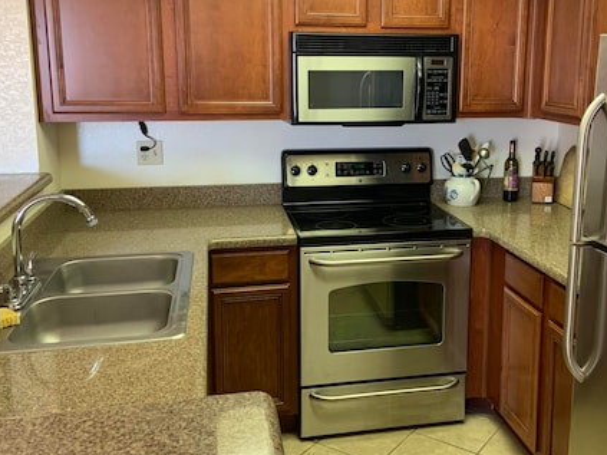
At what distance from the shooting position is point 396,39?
270cm

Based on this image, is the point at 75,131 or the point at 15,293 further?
the point at 75,131

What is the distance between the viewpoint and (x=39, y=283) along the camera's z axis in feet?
6.93

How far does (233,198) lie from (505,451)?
1.58 m

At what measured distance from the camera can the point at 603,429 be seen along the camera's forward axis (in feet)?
6.06

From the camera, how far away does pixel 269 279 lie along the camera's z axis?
263 cm

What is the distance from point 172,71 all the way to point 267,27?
0.41 metres

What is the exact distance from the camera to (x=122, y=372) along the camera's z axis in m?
1.46

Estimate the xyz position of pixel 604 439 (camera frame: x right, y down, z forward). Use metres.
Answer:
(0.84, 0.59, 1.85)

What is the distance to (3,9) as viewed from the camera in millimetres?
2495

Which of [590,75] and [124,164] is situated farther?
[124,164]

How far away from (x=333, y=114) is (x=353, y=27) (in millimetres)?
364

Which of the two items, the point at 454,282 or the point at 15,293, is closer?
the point at 15,293

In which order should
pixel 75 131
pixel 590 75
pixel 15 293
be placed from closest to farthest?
pixel 15 293 → pixel 590 75 → pixel 75 131

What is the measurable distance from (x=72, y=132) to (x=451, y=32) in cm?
168

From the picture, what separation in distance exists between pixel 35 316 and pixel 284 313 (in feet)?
3.17

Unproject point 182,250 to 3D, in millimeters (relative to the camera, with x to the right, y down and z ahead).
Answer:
(-420, 78, 2412)

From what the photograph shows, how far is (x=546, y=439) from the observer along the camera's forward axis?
2.39 metres

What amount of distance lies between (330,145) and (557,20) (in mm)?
1133

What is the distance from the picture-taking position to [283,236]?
260 centimetres

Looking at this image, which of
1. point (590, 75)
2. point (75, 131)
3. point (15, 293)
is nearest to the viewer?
point (15, 293)

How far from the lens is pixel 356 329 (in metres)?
2.74

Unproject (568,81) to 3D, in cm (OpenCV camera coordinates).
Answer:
(106, -58, 257)
